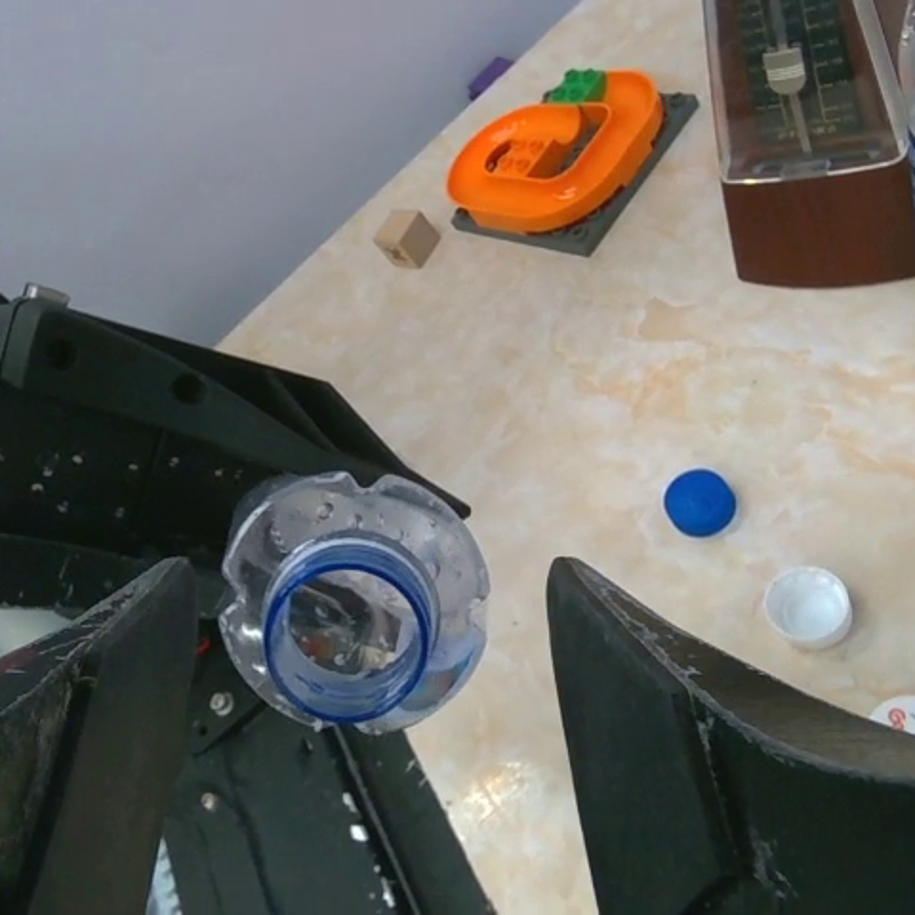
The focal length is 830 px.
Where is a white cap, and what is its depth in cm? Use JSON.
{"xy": [807, 595], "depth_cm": 33.0}
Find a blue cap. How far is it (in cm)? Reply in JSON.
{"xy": [700, 500], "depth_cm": 37.2}
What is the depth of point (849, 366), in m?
0.379
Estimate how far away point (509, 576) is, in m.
0.426
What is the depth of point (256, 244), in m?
0.741
